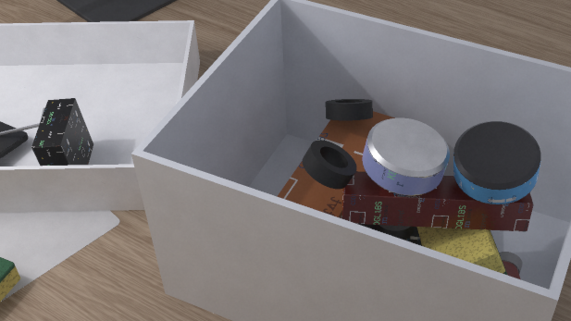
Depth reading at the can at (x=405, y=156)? 30.5 inches
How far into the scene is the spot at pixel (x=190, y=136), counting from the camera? 32.6 inches
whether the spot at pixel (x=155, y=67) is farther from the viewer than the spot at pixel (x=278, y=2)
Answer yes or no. Yes
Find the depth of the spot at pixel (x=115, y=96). 45.3 inches
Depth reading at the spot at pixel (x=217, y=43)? 48.8 inches
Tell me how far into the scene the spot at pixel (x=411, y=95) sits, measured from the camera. 36.7 inches
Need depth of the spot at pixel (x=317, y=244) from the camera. 27.8 inches
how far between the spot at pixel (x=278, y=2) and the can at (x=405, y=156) 10.5 inches
